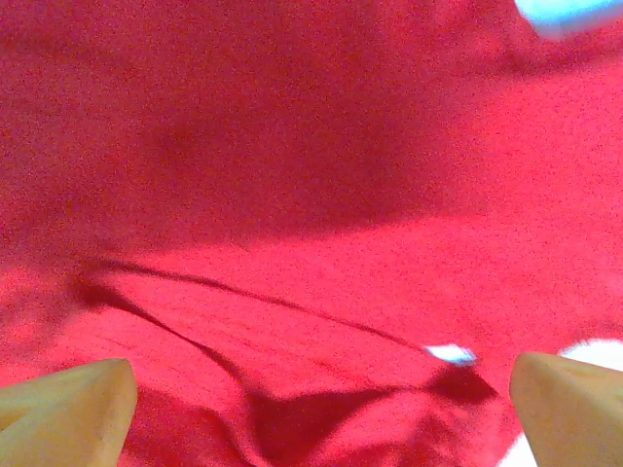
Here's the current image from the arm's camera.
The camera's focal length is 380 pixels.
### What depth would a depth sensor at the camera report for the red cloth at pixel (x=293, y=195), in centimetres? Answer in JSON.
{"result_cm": 14.2}

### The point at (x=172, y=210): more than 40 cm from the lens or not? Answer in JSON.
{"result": false}

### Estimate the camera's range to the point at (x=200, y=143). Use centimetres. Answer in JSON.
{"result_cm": 14.1}

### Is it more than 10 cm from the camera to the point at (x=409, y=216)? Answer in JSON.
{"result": true}

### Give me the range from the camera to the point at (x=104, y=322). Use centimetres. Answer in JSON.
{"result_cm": 14.7}

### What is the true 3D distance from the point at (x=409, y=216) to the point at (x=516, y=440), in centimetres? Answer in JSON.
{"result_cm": 9.9}

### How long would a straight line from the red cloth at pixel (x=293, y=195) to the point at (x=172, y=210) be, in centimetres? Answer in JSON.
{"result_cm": 4.6}

